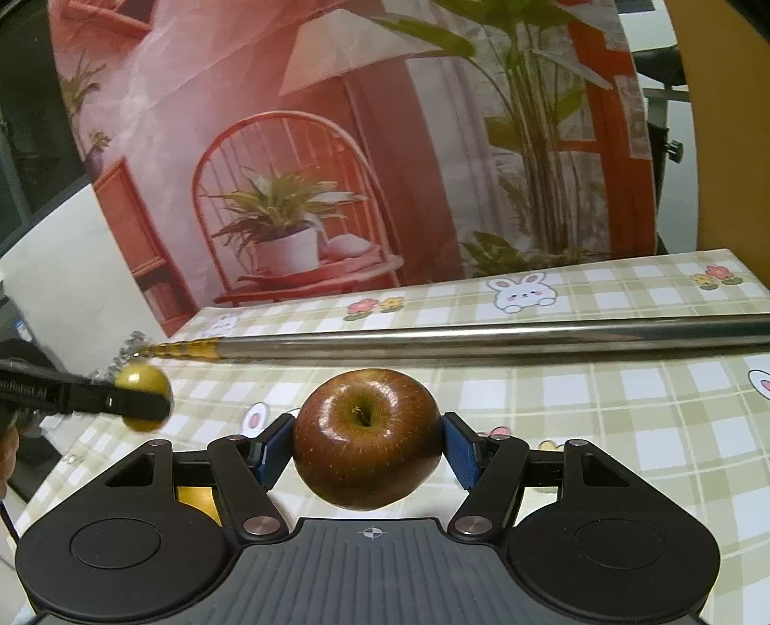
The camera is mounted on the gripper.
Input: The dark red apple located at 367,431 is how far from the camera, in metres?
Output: Maybe 0.122 metres.
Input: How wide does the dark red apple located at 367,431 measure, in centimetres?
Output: It measures about 5.4 centimetres.
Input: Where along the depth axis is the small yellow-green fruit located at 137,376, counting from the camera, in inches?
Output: Approximately 7.4 inches.
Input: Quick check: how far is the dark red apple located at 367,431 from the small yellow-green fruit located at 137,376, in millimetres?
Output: Close to 157 millimetres.
